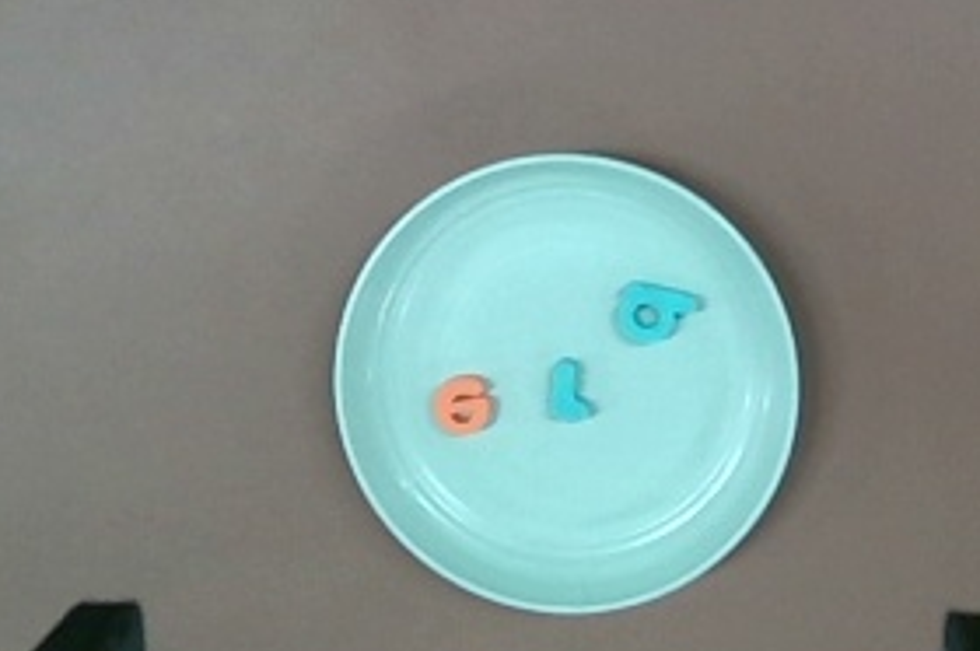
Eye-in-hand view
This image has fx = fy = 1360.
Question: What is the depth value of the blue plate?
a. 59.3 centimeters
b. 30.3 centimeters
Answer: a

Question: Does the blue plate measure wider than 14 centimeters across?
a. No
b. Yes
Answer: b

